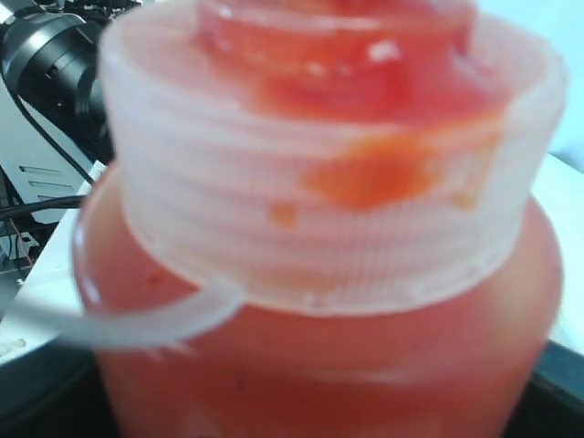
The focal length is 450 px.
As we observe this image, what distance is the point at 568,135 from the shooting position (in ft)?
1.89

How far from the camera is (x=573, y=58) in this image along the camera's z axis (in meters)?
0.53

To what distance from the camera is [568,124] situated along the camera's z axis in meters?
0.57

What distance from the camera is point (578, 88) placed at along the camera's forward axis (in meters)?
0.55
